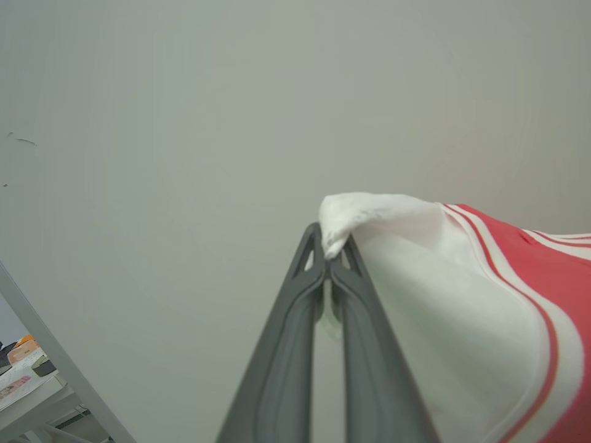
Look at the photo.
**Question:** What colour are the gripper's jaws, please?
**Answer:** The gripper's jaws are dark grey.

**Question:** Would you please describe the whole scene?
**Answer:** A gripper's two jaws are pinching a piece of white and red striped cloth, which hangs off to the right. Behind it is a large, plain, pale grey surface. At the lower left, past the edge of that surface, part of a white table with some items on it can be seen.

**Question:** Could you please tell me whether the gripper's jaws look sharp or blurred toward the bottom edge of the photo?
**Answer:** Blurred toward the bottom edge.

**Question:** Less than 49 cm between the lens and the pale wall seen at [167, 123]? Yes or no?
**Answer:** yes

